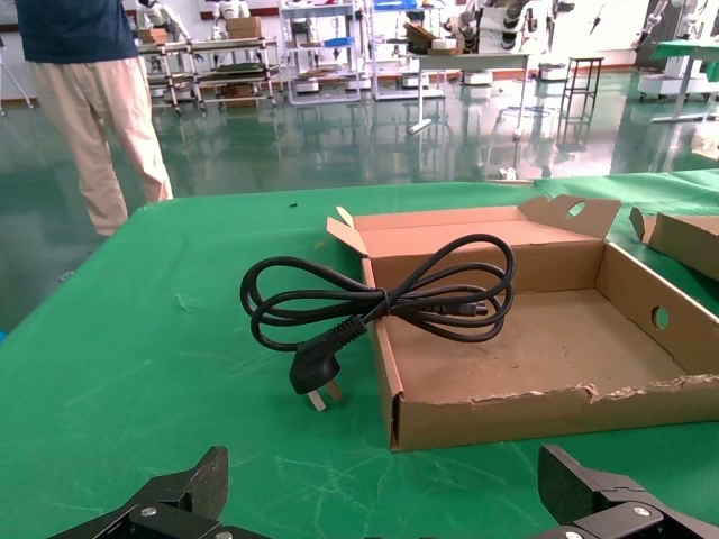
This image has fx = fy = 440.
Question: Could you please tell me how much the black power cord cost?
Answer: I'm sorry, but the photo can't tell me its price.

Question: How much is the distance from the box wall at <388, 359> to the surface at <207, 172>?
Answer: Roughly 3.05 m

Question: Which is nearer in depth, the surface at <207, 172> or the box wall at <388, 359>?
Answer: The box wall at <388, 359>

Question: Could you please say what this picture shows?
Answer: A bundled black power cord hangs over the side of an open cardboard box on a green-covered table, with a person and a workshop-like room behind it.

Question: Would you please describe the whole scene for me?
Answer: A table with a green covering holds an open cardboard box, and a coiled black power cord rests across one of its sides. Two dark gripper fingers reach in from the bottom edge of the photo. Behind the table, a person in light trousers stands on a glossy green floor, with shelves, tables and robot arms further back.

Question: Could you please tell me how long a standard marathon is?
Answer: A standard marathon is about 42.195 kilometres long.

